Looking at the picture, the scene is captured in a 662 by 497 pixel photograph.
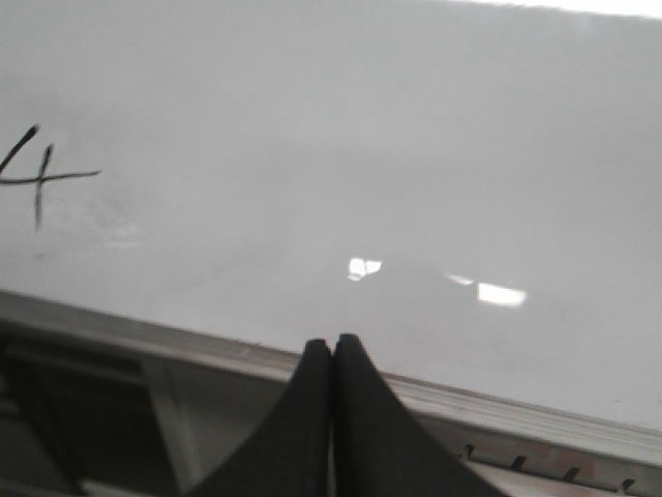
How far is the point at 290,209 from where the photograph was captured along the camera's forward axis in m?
0.309

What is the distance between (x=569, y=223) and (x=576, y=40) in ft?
0.330

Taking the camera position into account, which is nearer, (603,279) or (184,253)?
(603,279)

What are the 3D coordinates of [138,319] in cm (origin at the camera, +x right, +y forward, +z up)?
(-12.5, 32.4, -5.2)

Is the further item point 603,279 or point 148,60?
point 148,60

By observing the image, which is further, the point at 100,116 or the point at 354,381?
the point at 100,116

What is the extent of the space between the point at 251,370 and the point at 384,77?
193 mm

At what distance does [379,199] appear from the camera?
0.986 feet

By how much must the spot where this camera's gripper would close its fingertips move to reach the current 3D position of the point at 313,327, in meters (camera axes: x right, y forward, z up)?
(-0.014, 0.190, -0.023)

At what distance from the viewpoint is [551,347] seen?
28.7cm

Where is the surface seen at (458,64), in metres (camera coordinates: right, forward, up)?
(0.071, 0.292, 0.099)

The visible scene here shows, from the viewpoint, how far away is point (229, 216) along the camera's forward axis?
31.5cm

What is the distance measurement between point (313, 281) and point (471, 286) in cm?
9.3

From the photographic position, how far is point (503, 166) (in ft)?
0.950

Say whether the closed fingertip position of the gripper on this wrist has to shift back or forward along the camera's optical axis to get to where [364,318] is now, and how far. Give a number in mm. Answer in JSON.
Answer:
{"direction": "forward", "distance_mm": 186}

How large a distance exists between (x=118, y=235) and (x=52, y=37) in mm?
136

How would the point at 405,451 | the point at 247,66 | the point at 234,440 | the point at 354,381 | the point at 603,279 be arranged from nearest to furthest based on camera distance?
1. the point at 405,451
2. the point at 354,381
3. the point at 603,279
4. the point at 247,66
5. the point at 234,440

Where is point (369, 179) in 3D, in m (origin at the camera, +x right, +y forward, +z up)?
(0.021, 0.301, 0.035)

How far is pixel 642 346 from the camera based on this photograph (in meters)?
0.280

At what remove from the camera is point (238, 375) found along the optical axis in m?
0.312

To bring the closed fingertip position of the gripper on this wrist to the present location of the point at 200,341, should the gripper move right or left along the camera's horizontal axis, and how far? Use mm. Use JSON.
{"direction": "left", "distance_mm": 85}

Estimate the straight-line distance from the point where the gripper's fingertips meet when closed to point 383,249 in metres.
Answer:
0.187

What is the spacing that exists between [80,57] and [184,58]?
7.1 centimetres

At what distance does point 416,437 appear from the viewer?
0.074 metres

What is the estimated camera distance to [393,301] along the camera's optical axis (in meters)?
0.300

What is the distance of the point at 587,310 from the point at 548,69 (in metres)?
0.136

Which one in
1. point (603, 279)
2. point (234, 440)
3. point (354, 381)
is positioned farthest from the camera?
point (234, 440)
